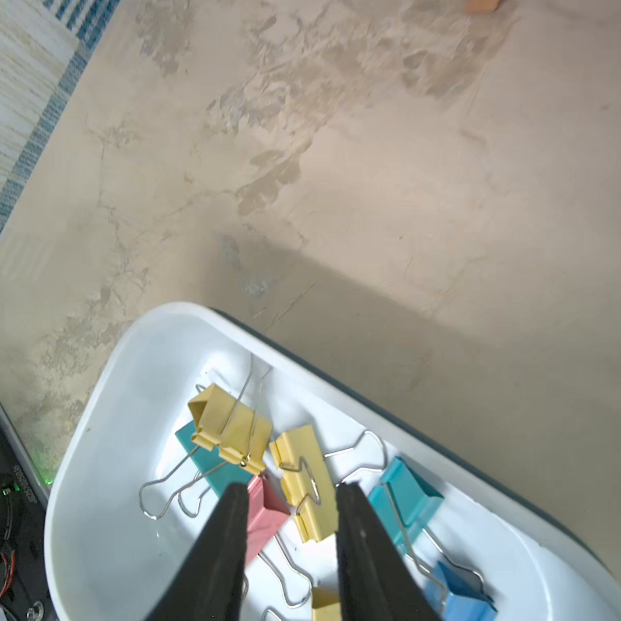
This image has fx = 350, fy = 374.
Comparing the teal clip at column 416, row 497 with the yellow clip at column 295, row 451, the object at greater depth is the yellow clip.
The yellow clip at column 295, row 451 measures 0.026 metres across.
